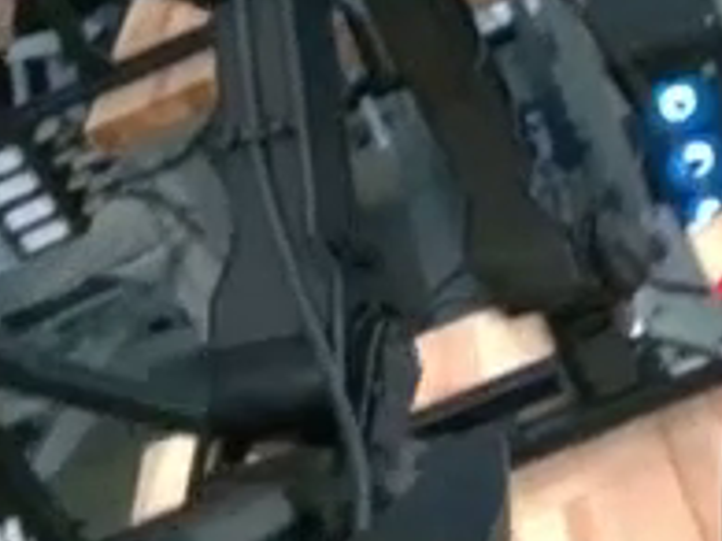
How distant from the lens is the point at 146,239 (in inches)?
76.34

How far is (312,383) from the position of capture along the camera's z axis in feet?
1.47

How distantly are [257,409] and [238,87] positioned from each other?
0.414ft

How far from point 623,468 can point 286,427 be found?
1.032 feet

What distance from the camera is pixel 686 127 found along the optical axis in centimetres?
210.2

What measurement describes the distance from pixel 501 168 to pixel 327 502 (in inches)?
9.95

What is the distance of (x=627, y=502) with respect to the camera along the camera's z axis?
68.3 cm

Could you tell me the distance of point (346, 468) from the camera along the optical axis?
1.440ft

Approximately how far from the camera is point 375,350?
458mm

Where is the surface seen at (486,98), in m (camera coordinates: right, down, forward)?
(0.065, -0.086, 0.607)

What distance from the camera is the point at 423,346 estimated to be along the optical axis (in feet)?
2.97

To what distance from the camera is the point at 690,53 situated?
2050mm

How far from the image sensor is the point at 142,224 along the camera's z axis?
1.93 m

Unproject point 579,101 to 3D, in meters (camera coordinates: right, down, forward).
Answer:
(0.349, -0.266, 1.891)

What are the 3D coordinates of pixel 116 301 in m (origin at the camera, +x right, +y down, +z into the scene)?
(-0.376, 0.051, 1.974)

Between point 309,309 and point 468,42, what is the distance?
0.20 metres
